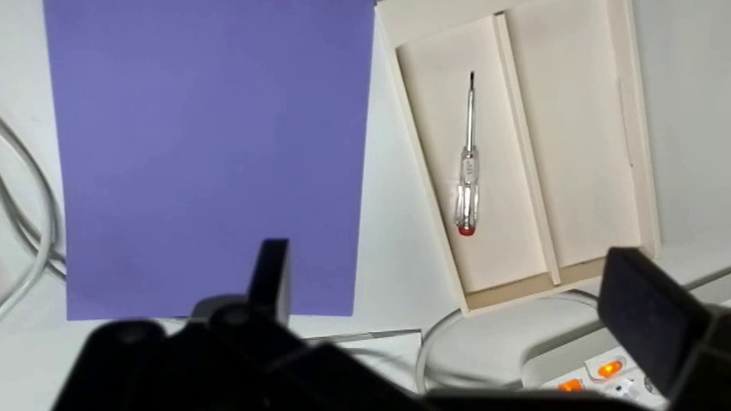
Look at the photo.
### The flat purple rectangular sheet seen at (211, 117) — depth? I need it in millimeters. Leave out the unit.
480

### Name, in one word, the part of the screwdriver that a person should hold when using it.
Handle

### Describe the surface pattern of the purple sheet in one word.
Plain

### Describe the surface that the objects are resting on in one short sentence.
The objects are on a smooth white surface.

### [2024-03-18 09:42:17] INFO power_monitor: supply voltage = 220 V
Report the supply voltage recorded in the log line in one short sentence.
The recorded supply voltage is 220 V.

